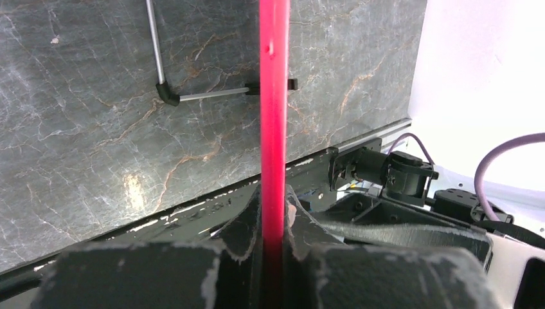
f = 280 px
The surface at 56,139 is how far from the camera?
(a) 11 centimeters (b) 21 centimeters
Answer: b
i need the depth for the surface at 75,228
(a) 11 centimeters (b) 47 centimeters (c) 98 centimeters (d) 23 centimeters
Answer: d
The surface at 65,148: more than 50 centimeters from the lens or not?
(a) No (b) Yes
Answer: a
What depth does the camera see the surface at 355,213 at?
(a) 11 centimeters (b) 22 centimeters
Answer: b
